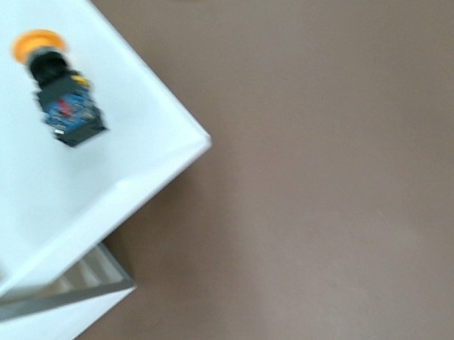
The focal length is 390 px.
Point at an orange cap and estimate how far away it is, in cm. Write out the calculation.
Pixel: (32, 41)
Edge pixels: (12, 51), (60, 36)
Span in the image = sqrt((60 - 12)**2 + (51 - 36)**2) = 50 px
True span ~ 3.7 cm
Distance = focal length * true span / span in the image = 390 * 3.7 / 50 = 28.9 cm
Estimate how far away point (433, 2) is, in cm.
51.2
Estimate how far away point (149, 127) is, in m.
0.304
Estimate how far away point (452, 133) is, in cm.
49.9
